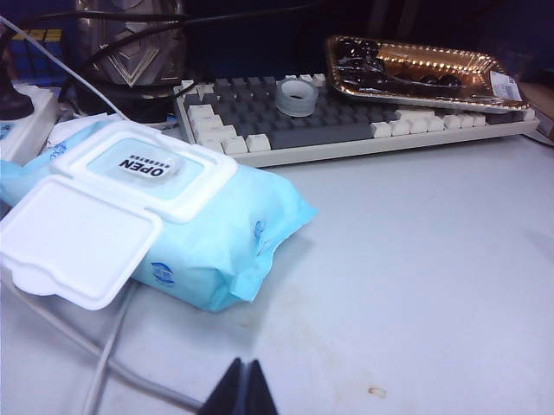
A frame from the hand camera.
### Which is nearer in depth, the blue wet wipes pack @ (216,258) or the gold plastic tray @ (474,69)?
the blue wet wipes pack

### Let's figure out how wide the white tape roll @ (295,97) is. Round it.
about 5 centimetres

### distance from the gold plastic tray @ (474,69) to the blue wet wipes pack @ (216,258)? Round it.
about 46 centimetres

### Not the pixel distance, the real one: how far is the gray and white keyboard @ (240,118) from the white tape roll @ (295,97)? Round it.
about 7 centimetres

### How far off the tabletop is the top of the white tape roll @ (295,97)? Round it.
about 6 centimetres

